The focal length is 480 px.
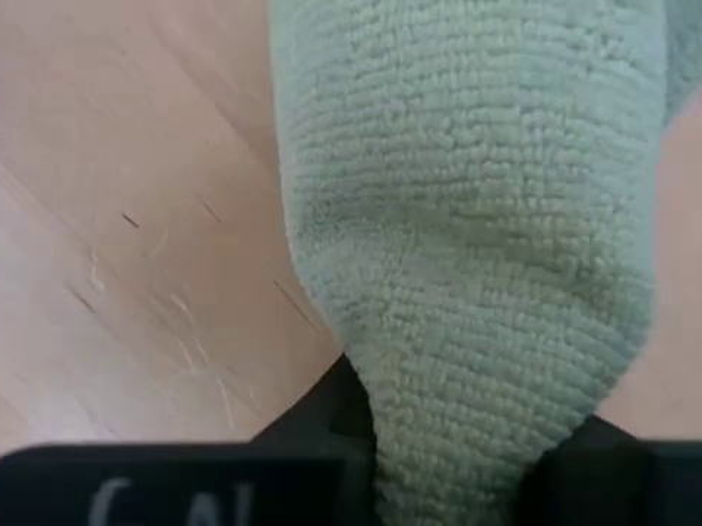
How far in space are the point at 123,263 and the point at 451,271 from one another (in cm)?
8.3

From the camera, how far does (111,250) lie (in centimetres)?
11.5

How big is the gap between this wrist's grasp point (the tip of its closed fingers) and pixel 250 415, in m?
0.05

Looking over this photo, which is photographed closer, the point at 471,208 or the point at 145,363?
the point at 471,208

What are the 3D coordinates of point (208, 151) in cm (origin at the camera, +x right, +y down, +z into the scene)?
(-3.2, -2.5, 10.9)

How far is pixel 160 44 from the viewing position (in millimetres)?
104

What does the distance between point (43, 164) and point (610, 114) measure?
115 mm

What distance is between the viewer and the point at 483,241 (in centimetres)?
6.8

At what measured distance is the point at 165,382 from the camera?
12.4 cm

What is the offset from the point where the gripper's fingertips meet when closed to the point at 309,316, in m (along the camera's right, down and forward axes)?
(-0.027, -0.006, 0.011)

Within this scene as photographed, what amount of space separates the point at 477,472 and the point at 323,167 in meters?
0.05

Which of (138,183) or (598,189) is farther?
(138,183)

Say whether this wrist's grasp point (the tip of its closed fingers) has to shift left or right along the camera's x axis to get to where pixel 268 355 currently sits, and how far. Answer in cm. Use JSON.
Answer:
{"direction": "left", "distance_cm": 3.8}

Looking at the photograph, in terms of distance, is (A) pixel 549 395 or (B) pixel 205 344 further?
(B) pixel 205 344

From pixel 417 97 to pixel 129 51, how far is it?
0.07 meters

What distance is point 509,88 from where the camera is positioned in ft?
0.21

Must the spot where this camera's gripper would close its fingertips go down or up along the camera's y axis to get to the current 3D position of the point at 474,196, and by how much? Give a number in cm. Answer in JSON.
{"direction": "up", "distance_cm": 2.8}

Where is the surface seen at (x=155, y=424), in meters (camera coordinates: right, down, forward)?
(-0.051, 0.042, 0.127)

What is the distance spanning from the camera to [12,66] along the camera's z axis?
0.10 metres

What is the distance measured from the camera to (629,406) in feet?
0.41

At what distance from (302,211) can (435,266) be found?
0.98 inches

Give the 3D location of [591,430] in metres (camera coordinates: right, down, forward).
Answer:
(0.031, 0.021, 0.058)

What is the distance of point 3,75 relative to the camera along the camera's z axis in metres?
0.11

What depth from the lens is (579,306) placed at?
6.5cm

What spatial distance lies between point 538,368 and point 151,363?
97 mm
